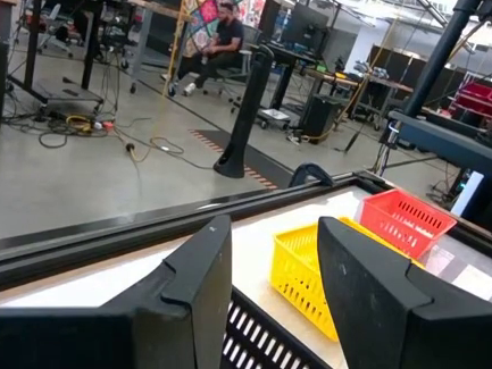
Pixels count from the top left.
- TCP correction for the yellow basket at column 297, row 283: 0.04 m right; 0.17 m down
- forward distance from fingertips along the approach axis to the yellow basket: 0.20 m
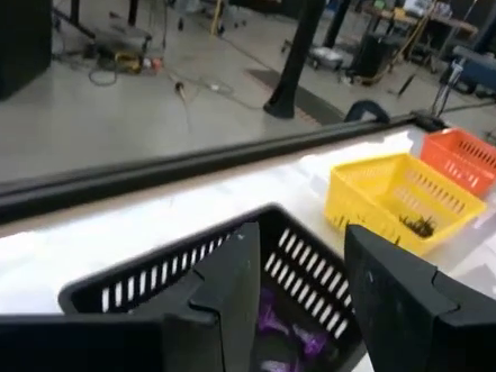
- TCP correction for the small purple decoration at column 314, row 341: 0.02 m right; 0.13 m down
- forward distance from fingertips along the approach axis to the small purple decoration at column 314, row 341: 0.09 m
